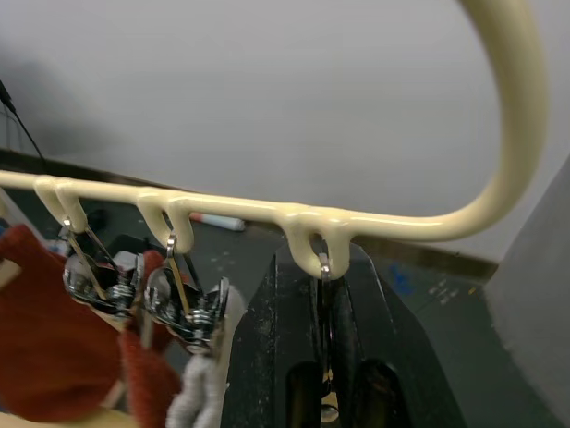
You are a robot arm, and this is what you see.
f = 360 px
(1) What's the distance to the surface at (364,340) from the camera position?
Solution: 62 mm
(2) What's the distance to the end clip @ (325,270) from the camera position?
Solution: 74 mm
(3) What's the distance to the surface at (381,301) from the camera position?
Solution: 70 mm
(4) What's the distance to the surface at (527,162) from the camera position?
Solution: 63 mm
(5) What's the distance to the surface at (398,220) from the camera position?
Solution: 67 mm
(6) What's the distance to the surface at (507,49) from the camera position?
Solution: 55 mm
